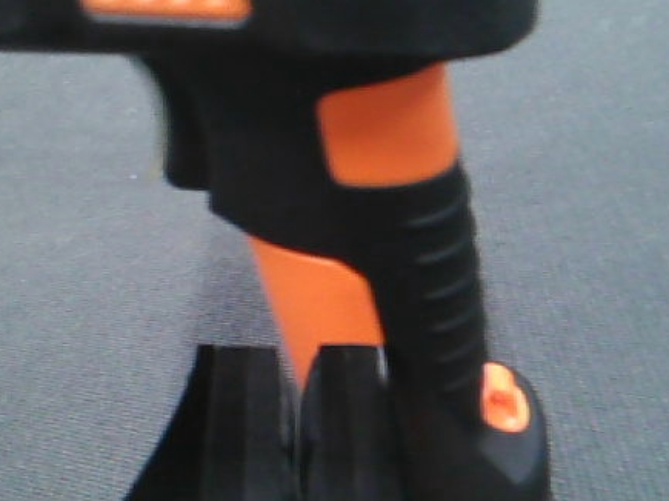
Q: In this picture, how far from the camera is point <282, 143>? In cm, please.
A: 9.9cm
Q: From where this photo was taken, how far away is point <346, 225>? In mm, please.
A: 111mm
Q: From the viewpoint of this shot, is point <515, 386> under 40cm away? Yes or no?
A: yes
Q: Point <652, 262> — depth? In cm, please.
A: 26.4cm
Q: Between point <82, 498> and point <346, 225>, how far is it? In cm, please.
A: 16.0cm
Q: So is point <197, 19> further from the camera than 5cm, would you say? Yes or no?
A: yes
